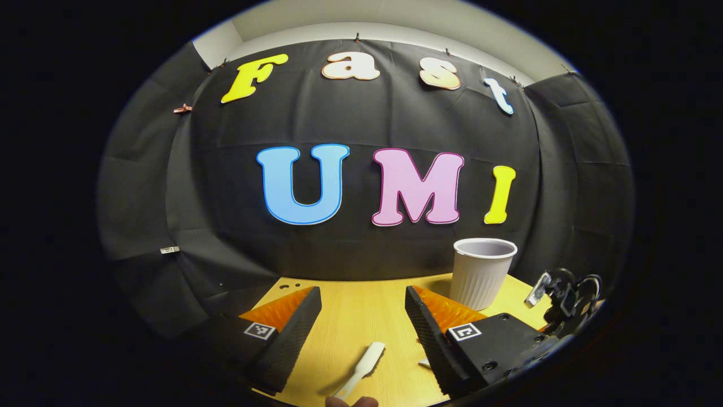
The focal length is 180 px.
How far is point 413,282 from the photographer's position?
0.646m

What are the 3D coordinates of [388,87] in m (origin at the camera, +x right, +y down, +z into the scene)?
(0.092, -0.455, 0.482)

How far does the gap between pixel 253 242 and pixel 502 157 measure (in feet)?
3.408

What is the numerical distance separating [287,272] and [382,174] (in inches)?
21.00

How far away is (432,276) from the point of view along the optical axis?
0.668m

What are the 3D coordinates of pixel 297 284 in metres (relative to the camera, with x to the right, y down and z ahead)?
(-0.258, 0.356, 0.637)

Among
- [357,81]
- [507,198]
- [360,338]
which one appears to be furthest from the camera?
[507,198]

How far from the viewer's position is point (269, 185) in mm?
510

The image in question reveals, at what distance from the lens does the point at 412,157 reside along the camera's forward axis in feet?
1.744

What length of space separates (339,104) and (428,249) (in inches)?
25.36

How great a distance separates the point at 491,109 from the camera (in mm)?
517

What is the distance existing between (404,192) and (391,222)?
0.380ft

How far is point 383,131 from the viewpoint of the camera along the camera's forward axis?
508mm

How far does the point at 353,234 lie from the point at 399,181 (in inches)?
9.54

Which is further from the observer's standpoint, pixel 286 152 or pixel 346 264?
pixel 346 264

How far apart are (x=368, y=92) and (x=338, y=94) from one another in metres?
0.100

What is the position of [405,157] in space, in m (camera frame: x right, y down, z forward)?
(0.136, -0.172, 0.527)

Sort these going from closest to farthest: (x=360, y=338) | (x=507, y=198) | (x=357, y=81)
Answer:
(x=360, y=338) → (x=357, y=81) → (x=507, y=198)

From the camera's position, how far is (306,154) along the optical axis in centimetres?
50.4

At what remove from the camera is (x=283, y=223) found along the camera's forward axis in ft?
1.805

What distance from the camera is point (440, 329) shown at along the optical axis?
0.227 feet

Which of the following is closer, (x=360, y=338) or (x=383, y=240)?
(x=360, y=338)

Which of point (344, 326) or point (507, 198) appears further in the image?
point (507, 198)
